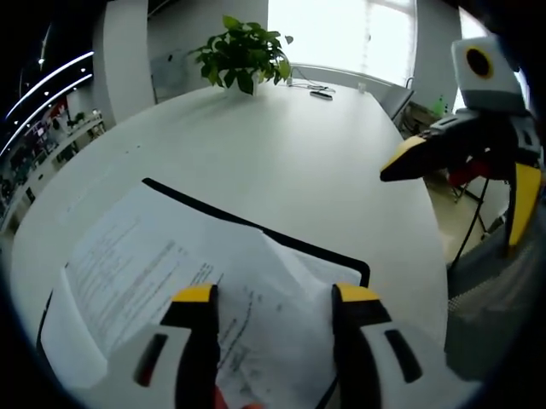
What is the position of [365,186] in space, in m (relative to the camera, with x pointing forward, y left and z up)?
(0.225, -0.125, 0.025)

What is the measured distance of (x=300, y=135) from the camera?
0.335 m

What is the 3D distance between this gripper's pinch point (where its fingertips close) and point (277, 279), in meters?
0.009

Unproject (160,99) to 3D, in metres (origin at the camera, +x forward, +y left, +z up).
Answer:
(2.369, 2.086, 1.926)

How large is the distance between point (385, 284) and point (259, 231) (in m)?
0.125

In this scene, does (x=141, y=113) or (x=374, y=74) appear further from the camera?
(x=374, y=74)

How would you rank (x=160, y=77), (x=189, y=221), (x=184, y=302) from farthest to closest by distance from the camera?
(x=160, y=77)
(x=189, y=221)
(x=184, y=302)

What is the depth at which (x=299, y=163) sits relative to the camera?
10.16 inches

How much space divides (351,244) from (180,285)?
0.157 m

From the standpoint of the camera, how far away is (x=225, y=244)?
0.482 feet

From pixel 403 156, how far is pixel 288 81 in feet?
3.681

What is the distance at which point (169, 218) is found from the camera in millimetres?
168

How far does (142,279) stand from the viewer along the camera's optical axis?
115 millimetres

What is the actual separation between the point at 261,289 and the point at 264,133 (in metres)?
0.297

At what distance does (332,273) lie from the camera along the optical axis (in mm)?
128

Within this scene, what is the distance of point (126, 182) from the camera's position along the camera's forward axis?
8.87 inches

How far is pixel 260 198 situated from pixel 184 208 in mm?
87

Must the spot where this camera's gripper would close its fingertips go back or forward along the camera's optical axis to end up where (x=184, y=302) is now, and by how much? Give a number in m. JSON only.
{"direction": "back", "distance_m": 0.040}

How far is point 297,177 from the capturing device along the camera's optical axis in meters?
0.232

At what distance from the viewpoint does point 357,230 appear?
172mm

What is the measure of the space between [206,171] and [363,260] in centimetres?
22.4

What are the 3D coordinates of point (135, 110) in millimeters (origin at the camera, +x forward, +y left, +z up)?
(1709, 1994, 1346)

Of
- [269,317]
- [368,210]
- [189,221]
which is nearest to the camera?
[269,317]

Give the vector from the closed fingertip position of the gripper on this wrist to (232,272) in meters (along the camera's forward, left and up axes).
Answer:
(0.013, 0.036, 0.007)

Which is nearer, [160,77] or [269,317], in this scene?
[269,317]

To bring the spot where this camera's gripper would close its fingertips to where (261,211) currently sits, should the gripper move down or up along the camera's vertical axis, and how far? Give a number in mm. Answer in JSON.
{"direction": "up", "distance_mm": 51}

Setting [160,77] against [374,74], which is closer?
[374,74]
